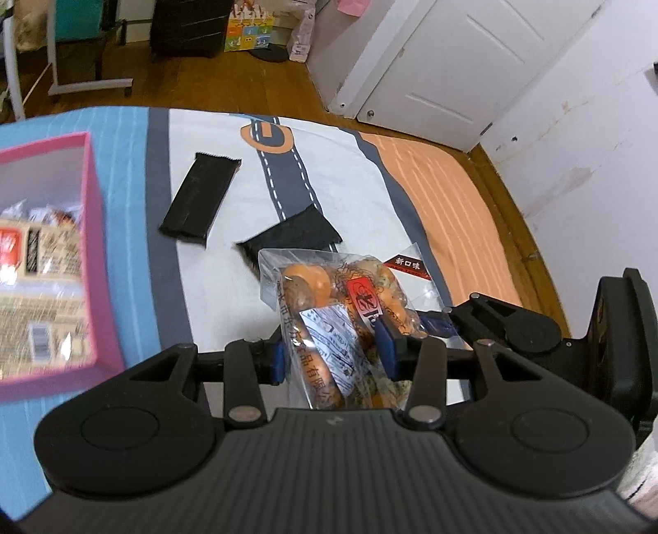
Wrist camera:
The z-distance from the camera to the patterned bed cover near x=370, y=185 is 45.9 centimetres.
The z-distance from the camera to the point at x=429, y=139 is 157.8 centimetres.
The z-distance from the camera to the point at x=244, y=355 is 8.8 centimetres.
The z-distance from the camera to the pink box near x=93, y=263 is 17.9 centimetres.
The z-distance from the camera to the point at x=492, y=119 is 150.6 centimetres.
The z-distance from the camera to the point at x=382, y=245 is 40.8 centimetres.
